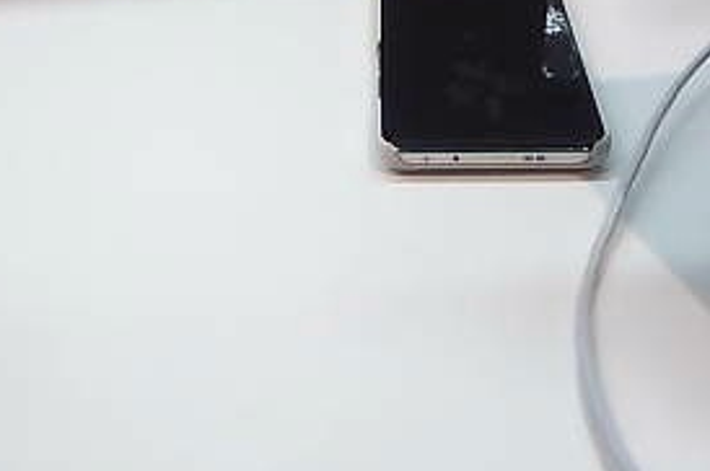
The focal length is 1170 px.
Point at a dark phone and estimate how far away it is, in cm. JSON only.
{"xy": [488, 89], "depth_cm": 44.3}
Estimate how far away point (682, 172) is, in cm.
40.8
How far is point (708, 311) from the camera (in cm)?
34.5
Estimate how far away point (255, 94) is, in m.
0.48
